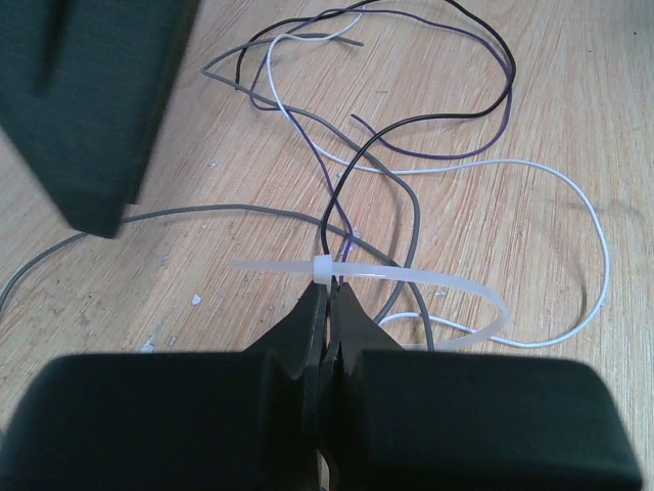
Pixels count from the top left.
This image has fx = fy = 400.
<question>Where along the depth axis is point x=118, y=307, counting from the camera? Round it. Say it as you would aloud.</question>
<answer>Twenty-one centimetres.</answer>
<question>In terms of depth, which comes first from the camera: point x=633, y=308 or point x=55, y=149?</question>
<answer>Point x=55, y=149.</answer>
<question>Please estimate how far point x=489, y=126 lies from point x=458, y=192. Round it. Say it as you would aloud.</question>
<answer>Five centimetres.</answer>
